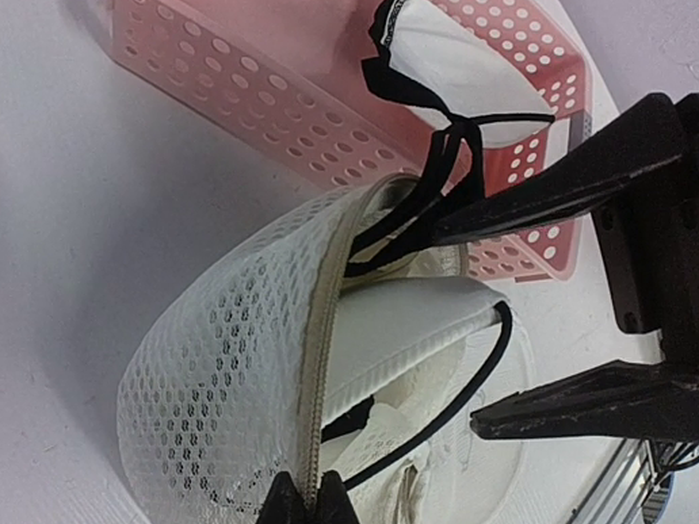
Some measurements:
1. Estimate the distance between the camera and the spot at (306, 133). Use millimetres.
217
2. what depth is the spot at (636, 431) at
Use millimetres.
106
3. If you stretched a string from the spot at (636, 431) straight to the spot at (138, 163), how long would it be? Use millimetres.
242
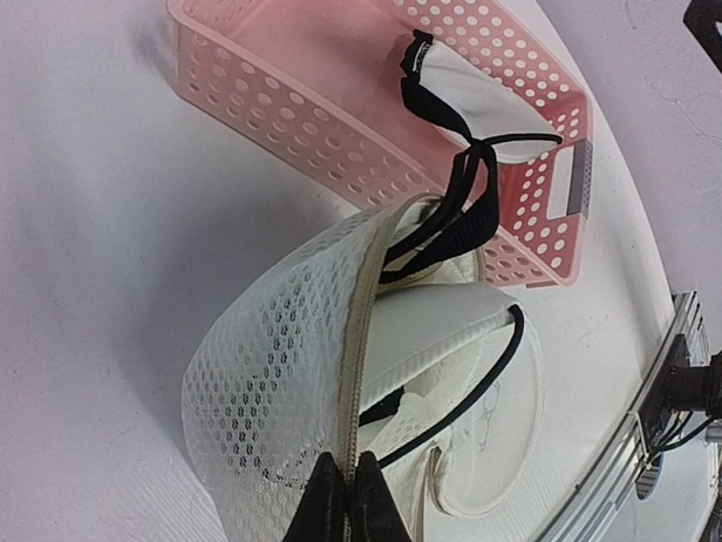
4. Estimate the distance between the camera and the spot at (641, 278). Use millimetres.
459
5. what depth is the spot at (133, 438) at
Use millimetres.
184
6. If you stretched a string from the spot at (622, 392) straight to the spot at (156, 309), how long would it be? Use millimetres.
492
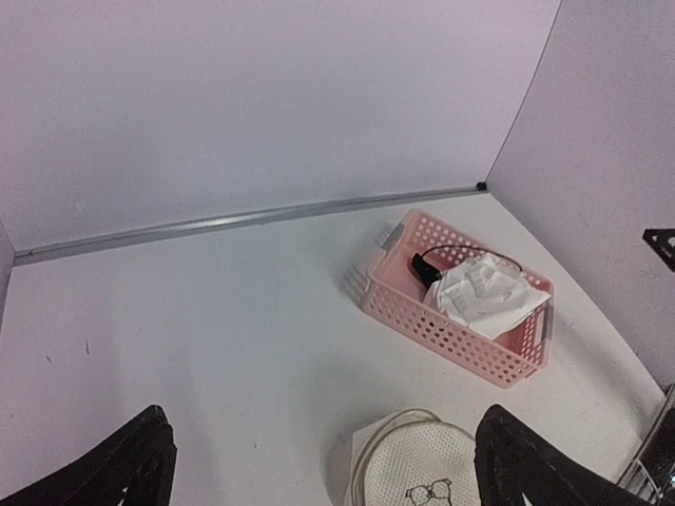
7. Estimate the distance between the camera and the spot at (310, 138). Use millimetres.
640
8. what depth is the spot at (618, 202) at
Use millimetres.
620
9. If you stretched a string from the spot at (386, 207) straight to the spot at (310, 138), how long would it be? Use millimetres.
227
